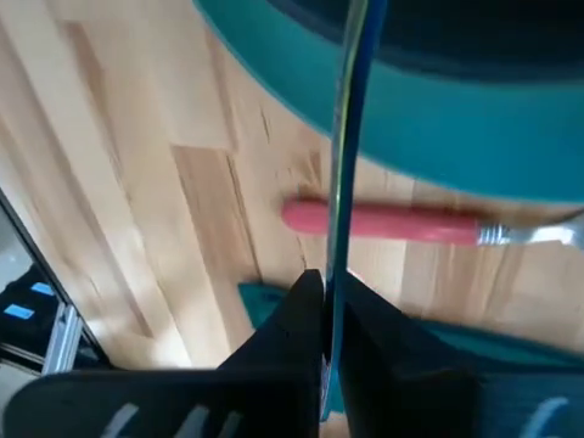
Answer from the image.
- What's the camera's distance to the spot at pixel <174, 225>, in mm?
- 265 mm
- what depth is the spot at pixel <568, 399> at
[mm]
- 35 mm
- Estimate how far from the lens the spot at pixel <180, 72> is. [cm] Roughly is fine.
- 19 cm
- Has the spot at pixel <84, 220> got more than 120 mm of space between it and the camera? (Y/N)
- Y
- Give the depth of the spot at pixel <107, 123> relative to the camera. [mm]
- 229 mm
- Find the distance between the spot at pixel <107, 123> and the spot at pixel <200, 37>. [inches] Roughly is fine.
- 3 in
